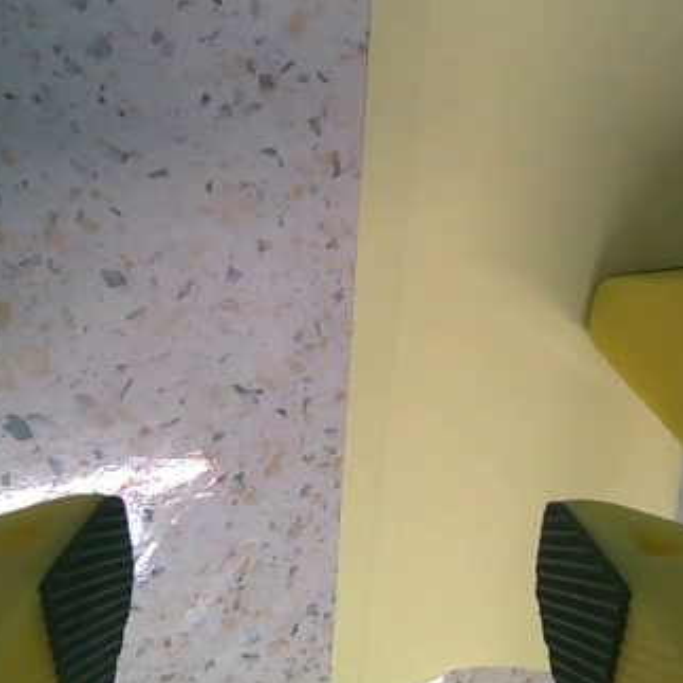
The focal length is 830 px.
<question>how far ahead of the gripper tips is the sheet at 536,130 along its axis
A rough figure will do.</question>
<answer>approximately 0.10 meters</answer>
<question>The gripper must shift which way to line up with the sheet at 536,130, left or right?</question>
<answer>right</answer>
